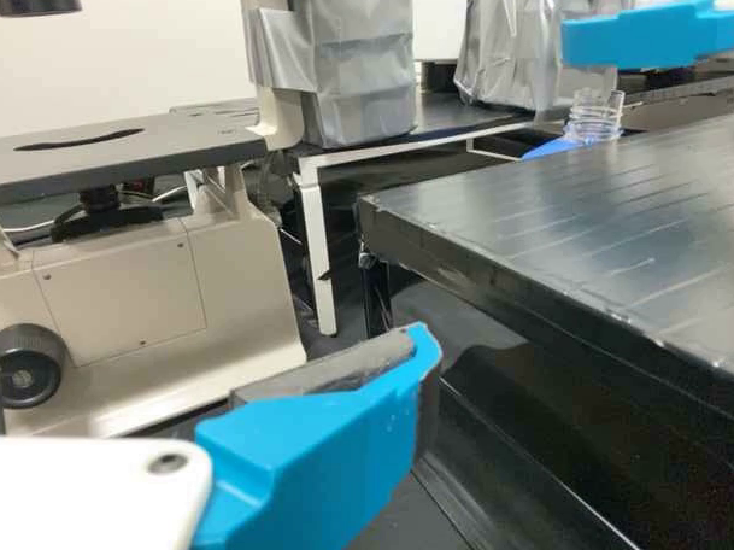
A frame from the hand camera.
Point to the bottle, then give the depth in cm. Write "unknown" for anything that's not in the picture.

column 593, row 110, 35.5 cm

